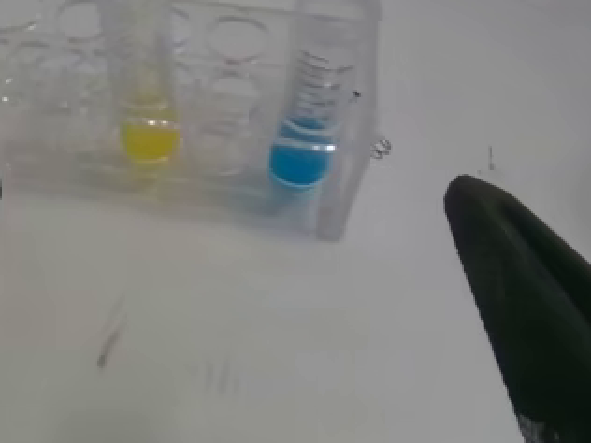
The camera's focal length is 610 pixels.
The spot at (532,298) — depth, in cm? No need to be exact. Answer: 10 cm
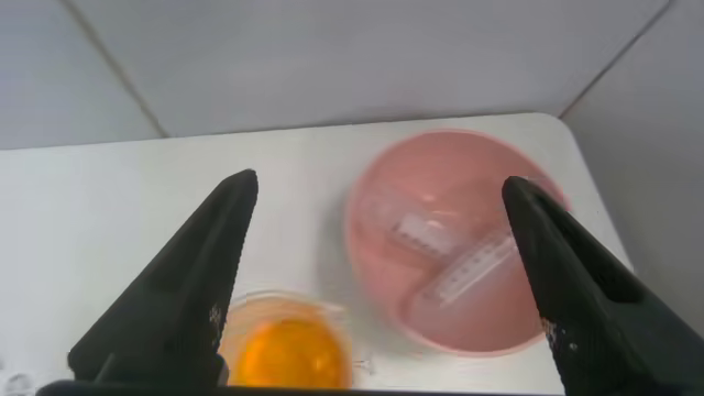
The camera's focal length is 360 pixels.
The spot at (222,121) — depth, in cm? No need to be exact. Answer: 31 cm
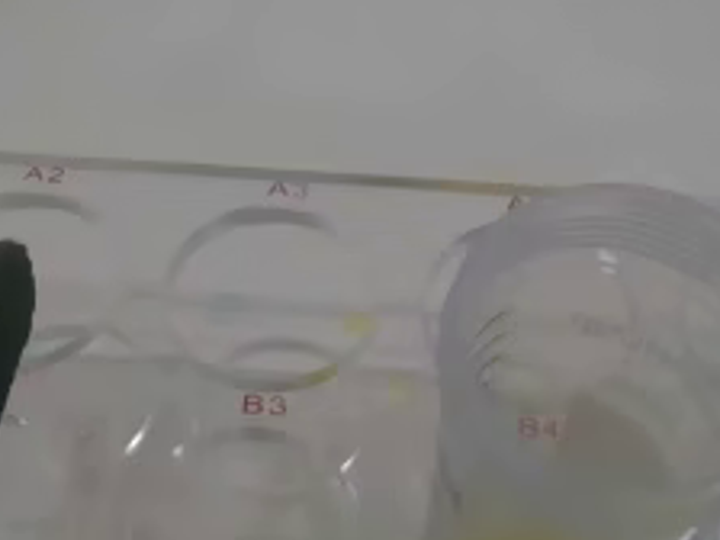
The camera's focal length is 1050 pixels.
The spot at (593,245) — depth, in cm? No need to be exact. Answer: 9 cm
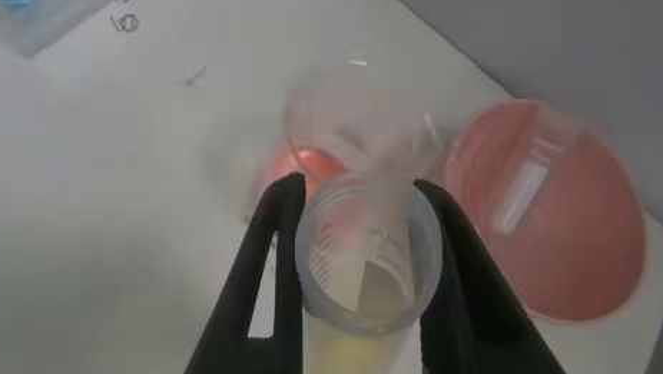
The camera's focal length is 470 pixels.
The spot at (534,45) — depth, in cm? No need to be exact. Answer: 38 cm
